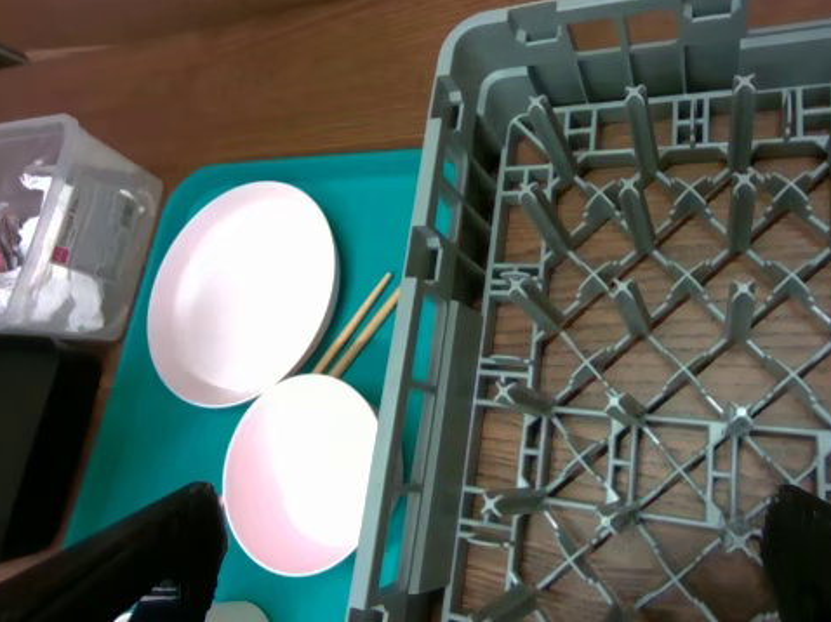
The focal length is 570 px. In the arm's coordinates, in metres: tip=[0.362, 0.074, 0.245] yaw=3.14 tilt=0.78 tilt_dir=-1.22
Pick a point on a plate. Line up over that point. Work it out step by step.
Plate: pixel (245, 280)
Where the gripper would land: (634, 489)
Gap right in the image ~ -0.307 m
Gap up in the image ~ 0.163 m
Image right, in the arm's axes = (cos(yaw), sin(yaw)) = (cos(3.14), sin(3.14)) = (-1.000, 0.002)
Image up, in the arm's axes = (-sin(yaw), cos(yaw)) = (-0.002, -1.000)
Move = gap right * image right + gap up * image up = -0.307 * (-1.000, 0.002) + 0.163 * (-0.002, -1.000) = (0.307, -0.164) m
Goal = tip + move = (0.362, 0.074) + (0.307, -0.164) = (0.669, -0.090) m
Length of the move = sqrt(0.307**2 + (-0.164)**2) = 0.348 m
Lined up to begin with (within 0.02 m)? 0.348 >= 0.02, so no
